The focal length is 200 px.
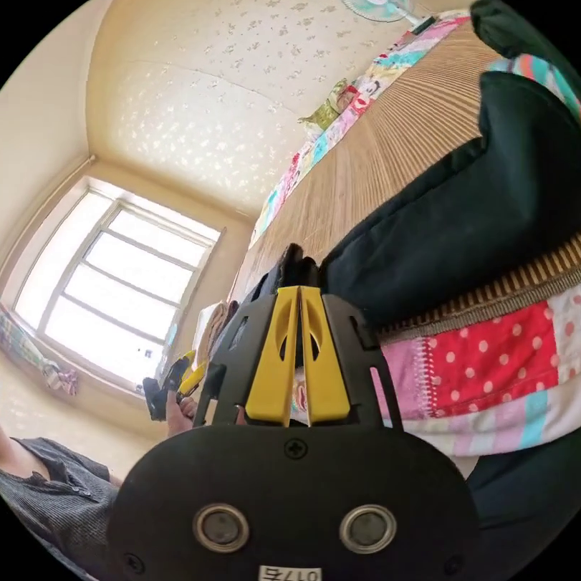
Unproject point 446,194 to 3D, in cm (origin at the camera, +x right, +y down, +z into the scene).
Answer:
(12.8, -8.0, 12.3)

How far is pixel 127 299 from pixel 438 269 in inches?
80.06

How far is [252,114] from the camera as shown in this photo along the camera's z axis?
1096mm

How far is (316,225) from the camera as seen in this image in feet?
1.560

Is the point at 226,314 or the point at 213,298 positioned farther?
the point at 213,298

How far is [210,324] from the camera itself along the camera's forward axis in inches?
33.35

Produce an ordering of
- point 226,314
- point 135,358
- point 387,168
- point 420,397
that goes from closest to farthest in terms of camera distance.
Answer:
point 420,397, point 387,168, point 226,314, point 135,358

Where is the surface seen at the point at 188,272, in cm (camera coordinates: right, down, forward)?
(-99.6, -17.5, 180.4)

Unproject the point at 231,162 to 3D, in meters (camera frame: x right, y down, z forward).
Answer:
(-0.512, -1.094, 1.489)

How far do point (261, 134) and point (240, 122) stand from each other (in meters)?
0.185

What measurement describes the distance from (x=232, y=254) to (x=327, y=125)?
54.75 inches

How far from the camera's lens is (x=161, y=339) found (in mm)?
1474

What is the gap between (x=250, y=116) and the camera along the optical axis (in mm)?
1112

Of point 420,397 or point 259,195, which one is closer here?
point 420,397

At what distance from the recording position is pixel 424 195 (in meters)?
0.145

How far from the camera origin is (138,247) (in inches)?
63.74

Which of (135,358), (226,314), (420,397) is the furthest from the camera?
(135,358)

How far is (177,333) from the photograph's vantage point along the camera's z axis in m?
1.439

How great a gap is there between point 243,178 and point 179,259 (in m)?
0.988

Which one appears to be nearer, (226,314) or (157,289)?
(226,314)

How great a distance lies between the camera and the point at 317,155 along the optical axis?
0.803m

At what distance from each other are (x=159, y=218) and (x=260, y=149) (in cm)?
126.9

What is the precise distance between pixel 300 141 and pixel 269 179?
460 mm
